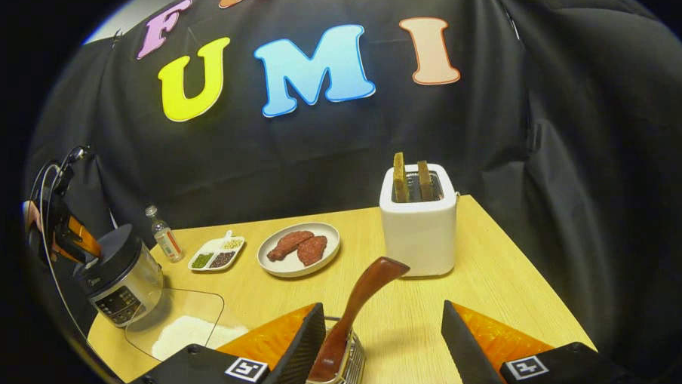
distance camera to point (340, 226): 61.9 cm
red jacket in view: N
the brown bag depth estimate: not in this picture
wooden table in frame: Y
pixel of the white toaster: (419, 221)
